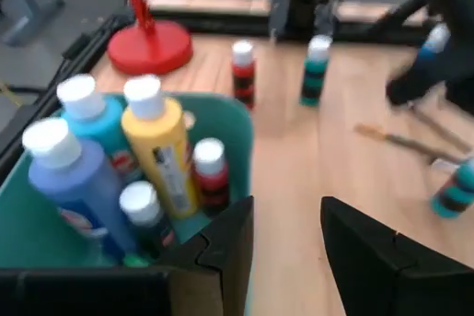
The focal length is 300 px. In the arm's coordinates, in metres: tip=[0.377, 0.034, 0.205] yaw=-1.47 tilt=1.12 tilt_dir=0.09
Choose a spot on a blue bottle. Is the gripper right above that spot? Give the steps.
Blue bottle: pixel (81, 199)
Where the gripper would land: below the image
Offset right in the image ≈ -0.137 m
Offset up in the image ≈ 0.062 m
Image right, in the arm's axes = (cos(yaw), sin(yaw)) = (cos(-1.47), sin(-1.47)) = (0.101, -0.995)
Image up, in the arm's axes = (-sin(yaw), cos(yaw)) = (0.995, 0.101)
Move = offset right × image right + offset up × image up = -0.137 × (0.101, -0.995) + 0.062 × (0.995, 0.101) = (0.048, 0.143) m
New position = tip + move = (0.377, 0.034) + (0.048, 0.143) = (0.425, 0.177) m
Length of the move = √(0.048² + 0.143²) = 0.151 m
Lined up (within 0.02 m)? 0.151 ≥ 0.02, so no
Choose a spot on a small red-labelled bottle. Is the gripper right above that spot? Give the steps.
Small red-labelled bottle: pixel (211, 171)
Where the gripper would land: below the image
Offset right in the image ≈ -0.055 m
Offset up in the image ≈ 0.119 m
Image right, in the arm's axes = (cos(yaw), sin(yaw)) = (cos(-1.47), sin(-1.47)) = (0.101, -0.995)
Image up, in the arm's axes = (-sin(yaw), cos(yaw)) = (0.995, 0.101)
Move = offset right × image right + offset up × image up = -0.055 × (0.101, -0.995) + 0.119 × (0.995, 0.101) = (0.113, 0.067) m
New position = tip + move = (0.377, 0.034) + (0.113, 0.067) = (0.490, 0.101) m
Length of the move = √(0.113² + 0.067²) = 0.131 m
Lined up (within 0.02 m)? 0.131 ≥ 0.02, so no
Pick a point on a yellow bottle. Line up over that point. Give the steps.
Yellow bottle: pixel (161, 158)
Where the gripper would land: below the image
Offset right in the image ≈ -0.094 m
Offset up in the image ≈ 0.112 m
Image right, in the arm's axes = (cos(yaw), sin(yaw)) = (cos(-1.47), sin(-1.47)) = (0.101, -0.995)
Image up, in the arm's axes = (-sin(yaw), cos(yaw)) = (0.995, 0.101)
Move = offset right × image right + offset up × image up = -0.094 × (0.101, -0.995) + 0.112 × (0.995, 0.101) = (0.102, 0.105) m
New position = tip + move = (0.377, 0.034) + (0.102, 0.105) = (0.479, 0.139) m
Length of the move = √(0.102² + 0.105²) = 0.146 m
Lined up before moving (within 0.02 m)? 0.146 ≥ 0.02, so no
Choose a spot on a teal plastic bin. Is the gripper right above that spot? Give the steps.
Teal plastic bin: pixel (232, 143)
Where the gripper would land: below the image
Offset right in the image ≈ -0.041 m
Offset up in the image ≈ 0.171 m
Image right, in the arm's axes = (cos(yaw), sin(yaw)) = (cos(-1.47), sin(-1.47)) = (0.101, -0.995)
Image up, in the arm's axes = (-sin(yaw), cos(yaw)) = (0.995, 0.101)
Move = offset right × image right + offset up × image up = -0.041 × (0.101, -0.995) + 0.171 × (0.995, 0.101) = (0.166, 0.058) m
New position = tip + move = (0.377, 0.034) + (0.166, 0.058) = (0.543, 0.092) m
Length of the move = √(0.166² + 0.058²) = 0.176 m
Lined up (within 0.02 m)? 0.176 ≥ 0.02, so no
